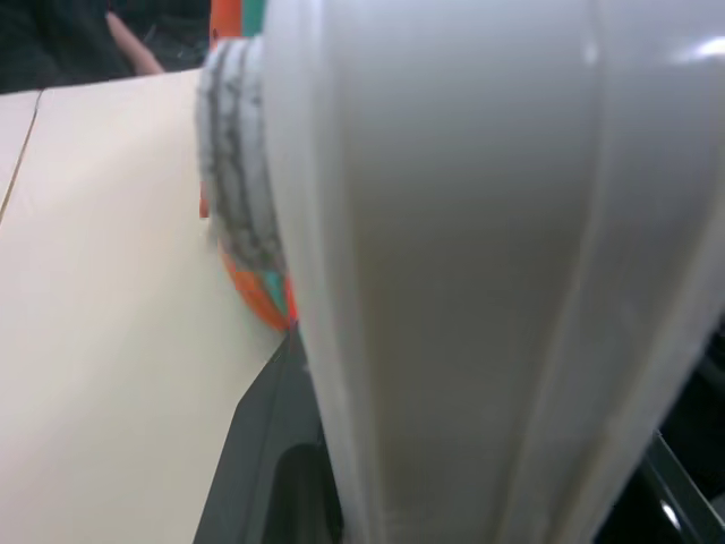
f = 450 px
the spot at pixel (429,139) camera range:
4.7 centimetres
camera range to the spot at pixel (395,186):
4.8 centimetres
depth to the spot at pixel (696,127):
4.5 centimetres
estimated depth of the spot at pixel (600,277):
5.1 centimetres
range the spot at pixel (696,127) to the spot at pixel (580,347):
2.7 centimetres
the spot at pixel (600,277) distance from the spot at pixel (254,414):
4.9 centimetres
